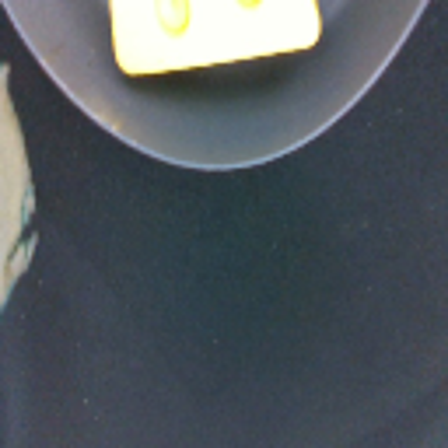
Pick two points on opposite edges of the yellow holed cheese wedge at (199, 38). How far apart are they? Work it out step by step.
True size ≈ 5.2 cm
Endpoints: (113, 38), (320, 38)
Size in the image = 320 - 113 = 207 px
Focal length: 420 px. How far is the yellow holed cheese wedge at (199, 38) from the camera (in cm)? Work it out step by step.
Depth = focal length · true size / size in the image = 420 · 5.2 / 207 = 10.6 cm
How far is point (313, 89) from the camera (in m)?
0.114
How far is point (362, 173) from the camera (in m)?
0.138
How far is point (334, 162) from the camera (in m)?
0.138
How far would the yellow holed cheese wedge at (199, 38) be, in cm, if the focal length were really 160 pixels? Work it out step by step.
Depth = focal length · true size / size in the image = 160 · 5.2 / 207 = 4.0 cm
